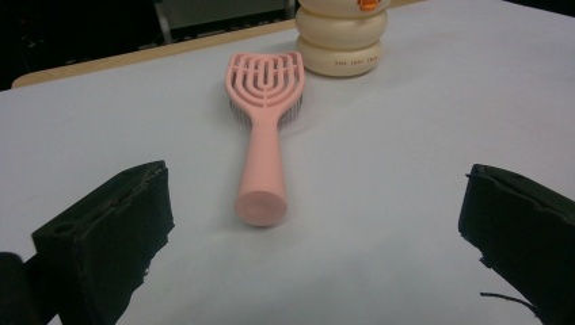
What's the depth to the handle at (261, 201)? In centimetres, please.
16.6 cm
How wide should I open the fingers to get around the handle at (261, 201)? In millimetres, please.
24 mm
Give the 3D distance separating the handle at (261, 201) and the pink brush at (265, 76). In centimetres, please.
15.0 cm
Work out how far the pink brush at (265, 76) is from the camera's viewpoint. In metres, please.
0.276 m
